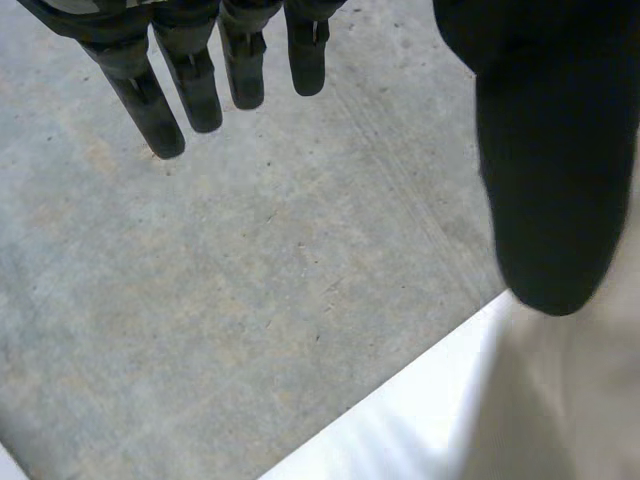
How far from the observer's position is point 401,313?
1.703 ft

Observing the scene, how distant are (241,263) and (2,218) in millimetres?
279

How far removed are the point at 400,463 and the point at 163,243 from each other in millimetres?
355

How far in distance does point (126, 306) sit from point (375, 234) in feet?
1.054

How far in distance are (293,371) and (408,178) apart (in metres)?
0.293

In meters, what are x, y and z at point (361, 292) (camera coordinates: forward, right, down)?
(0.512, 0.053, 0.064)

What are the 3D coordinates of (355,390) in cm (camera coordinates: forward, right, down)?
(50.8, 4.5, 19.1)

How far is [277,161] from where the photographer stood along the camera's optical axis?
1.635ft

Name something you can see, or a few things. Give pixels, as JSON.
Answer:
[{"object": "shorts", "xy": [570, 401]}]

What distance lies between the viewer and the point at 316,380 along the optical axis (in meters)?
0.502

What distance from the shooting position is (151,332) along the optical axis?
0.474 m

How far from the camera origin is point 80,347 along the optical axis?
0.463 metres

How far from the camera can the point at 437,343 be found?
518 millimetres

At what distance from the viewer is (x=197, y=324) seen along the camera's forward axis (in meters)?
0.482

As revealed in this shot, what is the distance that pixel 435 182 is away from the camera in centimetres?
52.9
